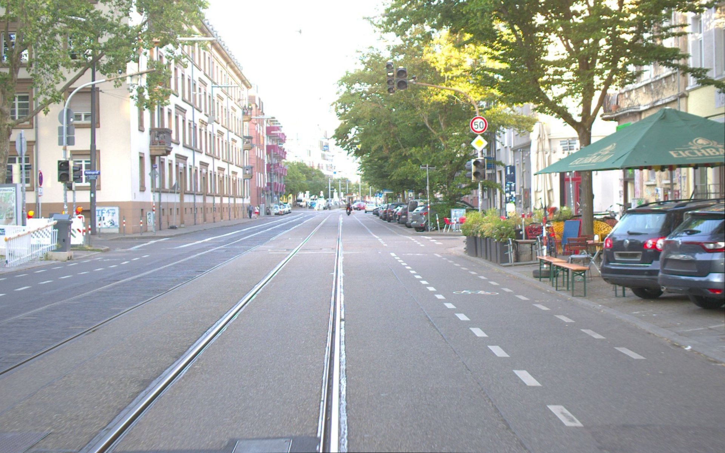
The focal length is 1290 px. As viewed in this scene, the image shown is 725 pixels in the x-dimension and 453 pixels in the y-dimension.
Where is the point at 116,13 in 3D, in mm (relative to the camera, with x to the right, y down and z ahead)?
(-12446, -10633, 66238)

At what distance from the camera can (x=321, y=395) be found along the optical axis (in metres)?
10.3

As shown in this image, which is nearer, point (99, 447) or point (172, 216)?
point (99, 447)

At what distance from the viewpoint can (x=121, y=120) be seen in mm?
66342

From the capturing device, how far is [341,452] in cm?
815

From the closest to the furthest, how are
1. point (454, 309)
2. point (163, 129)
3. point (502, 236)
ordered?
1. point (454, 309)
2. point (502, 236)
3. point (163, 129)

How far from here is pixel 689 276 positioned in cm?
1692

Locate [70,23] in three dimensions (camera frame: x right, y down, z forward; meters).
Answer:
(-14.85, -10.07, 66.20)

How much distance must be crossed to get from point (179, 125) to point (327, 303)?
61394 mm

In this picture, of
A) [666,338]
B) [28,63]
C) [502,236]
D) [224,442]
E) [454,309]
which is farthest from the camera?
[28,63]

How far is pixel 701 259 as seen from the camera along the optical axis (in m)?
16.5

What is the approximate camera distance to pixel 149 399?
33.8ft

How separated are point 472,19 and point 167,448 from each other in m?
25.0

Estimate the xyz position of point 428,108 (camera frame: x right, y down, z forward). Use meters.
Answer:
(3.56, -5.88, 67.47)

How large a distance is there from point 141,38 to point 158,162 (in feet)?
43.5

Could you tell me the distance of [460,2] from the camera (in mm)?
32040

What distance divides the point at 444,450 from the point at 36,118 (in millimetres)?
56652

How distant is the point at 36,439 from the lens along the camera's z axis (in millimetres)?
8558

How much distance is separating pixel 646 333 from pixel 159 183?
5781cm

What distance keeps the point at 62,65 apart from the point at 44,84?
988 cm

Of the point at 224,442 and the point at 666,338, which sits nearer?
the point at 224,442

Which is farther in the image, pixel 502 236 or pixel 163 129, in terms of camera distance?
pixel 163 129

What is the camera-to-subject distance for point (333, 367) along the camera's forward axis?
12.2 meters
